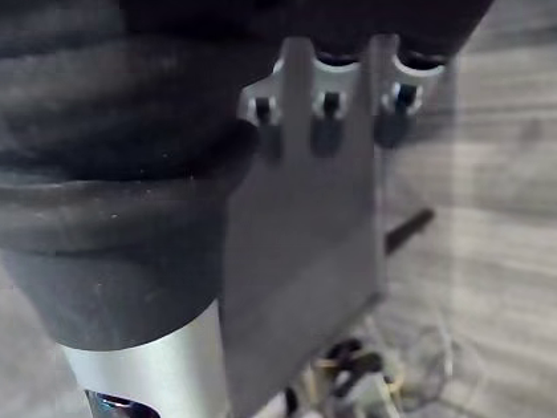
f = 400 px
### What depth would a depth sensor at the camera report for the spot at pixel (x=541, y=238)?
~645 mm.

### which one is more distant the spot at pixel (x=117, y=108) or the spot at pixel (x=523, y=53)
The spot at pixel (x=523, y=53).

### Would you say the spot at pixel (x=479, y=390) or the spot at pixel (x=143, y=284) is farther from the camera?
The spot at pixel (x=479, y=390).

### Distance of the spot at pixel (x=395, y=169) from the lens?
~790 mm.

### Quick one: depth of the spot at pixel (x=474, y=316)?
~787 mm.

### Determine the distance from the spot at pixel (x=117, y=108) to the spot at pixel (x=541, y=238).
~755 mm.

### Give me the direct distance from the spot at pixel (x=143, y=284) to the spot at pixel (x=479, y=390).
~970 mm.

